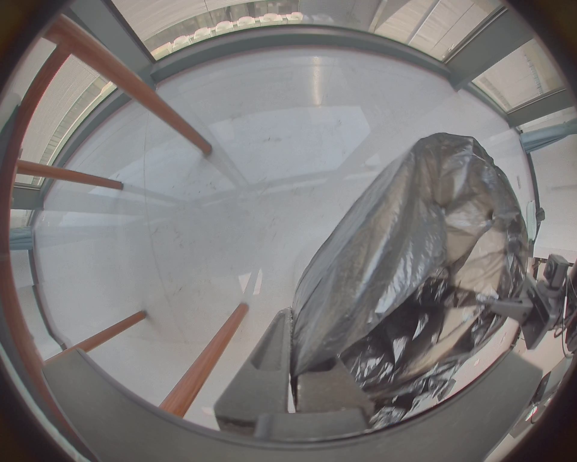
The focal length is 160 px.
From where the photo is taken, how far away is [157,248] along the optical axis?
337 mm

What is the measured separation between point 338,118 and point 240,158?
0.272 meters

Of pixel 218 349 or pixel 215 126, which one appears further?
pixel 215 126

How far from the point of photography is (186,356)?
35.1 cm

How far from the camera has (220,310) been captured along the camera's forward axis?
13.65 inches

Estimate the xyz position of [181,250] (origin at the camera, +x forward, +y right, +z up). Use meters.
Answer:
(0.340, -0.268, -0.045)

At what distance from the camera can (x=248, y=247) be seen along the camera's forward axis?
13.57 inches

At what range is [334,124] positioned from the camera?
34.1cm

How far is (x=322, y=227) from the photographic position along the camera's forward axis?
1.146ft

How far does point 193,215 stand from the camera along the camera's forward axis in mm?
338

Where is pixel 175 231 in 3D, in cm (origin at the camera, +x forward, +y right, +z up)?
(33.8, -28.3, 0.2)

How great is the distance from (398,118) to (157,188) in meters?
0.716

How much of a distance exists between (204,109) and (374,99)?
0.494 metres

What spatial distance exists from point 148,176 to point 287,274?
46.5cm

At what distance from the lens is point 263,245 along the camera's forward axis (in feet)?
1.133

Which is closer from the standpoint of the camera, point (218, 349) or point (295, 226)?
point (218, 349)

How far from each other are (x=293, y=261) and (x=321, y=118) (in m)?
0.360

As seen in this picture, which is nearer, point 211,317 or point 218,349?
point 218,349

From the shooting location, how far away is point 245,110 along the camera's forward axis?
0.333 metres

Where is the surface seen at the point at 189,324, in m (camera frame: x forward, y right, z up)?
(0.346, -0.274, -0.255)

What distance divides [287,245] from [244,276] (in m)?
0.123
